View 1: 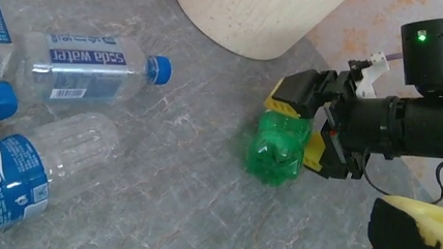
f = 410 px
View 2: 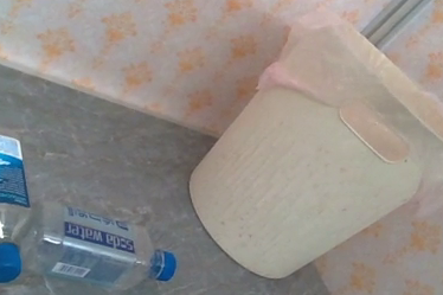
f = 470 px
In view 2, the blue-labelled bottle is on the left.
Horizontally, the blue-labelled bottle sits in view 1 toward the left.
